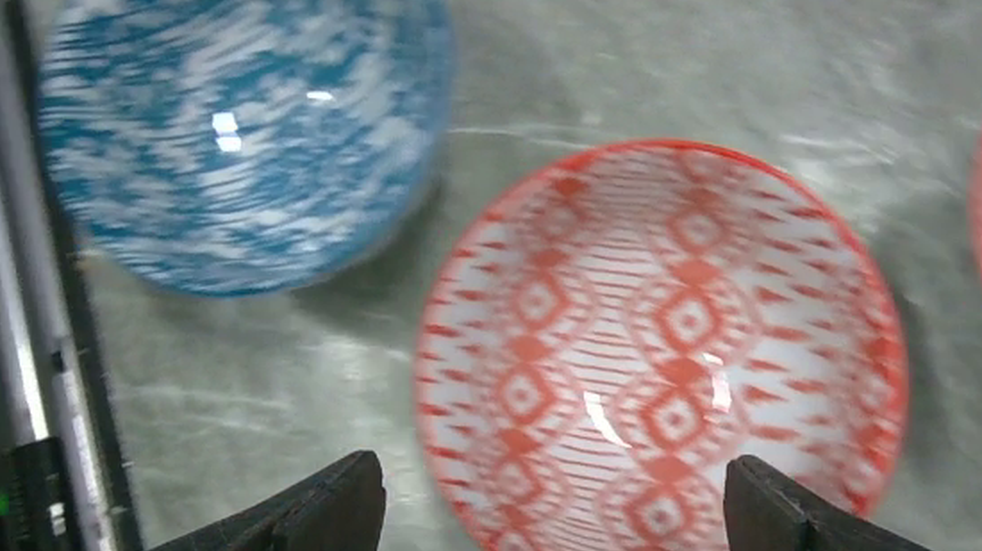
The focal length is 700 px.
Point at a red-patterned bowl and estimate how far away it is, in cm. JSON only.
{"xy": [656, 314], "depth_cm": 21.6}
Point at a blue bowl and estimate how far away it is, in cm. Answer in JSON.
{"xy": [247, 111], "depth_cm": 23.5}
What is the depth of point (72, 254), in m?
0.257
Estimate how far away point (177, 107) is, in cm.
22.6
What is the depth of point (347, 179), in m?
0.233
